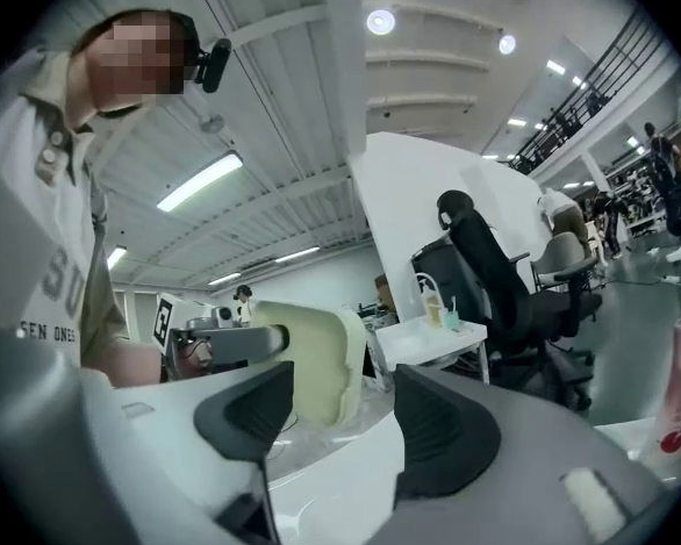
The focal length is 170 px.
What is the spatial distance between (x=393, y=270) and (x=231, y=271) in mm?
4472

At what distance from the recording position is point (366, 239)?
15.931 ft

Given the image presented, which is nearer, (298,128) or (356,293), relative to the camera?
(298,128)

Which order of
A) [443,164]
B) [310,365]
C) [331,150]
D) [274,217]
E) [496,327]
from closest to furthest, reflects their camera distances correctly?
[310,365], [496,327], [331,150], [443,164], [274,217]

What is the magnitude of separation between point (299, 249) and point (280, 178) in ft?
7.624

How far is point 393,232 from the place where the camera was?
1.660 m

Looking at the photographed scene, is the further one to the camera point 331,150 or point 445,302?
point 331,150

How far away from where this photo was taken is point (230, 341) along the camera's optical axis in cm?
13.8

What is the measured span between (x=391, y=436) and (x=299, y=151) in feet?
7.974

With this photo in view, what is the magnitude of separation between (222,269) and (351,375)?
5233 mm

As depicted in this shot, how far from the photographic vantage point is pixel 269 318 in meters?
0.161

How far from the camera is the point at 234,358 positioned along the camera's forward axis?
0.136 m

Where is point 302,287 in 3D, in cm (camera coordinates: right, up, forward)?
(-108.2, -43.0, 493.6)

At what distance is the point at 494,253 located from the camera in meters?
0.558

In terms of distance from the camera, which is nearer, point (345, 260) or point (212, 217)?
point (212, 217)

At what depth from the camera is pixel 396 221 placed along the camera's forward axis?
1.705 metres

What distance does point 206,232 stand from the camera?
2479 millimetres

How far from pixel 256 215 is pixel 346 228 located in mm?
2116

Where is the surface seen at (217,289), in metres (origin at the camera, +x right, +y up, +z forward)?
(-3.842, -0.527, 4.850)

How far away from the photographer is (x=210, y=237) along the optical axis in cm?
291.5

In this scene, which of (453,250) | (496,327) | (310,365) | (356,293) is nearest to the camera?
(310,365)

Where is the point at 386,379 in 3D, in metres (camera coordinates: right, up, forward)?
(0.472, -1.108, 1.606)

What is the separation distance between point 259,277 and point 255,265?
413mm
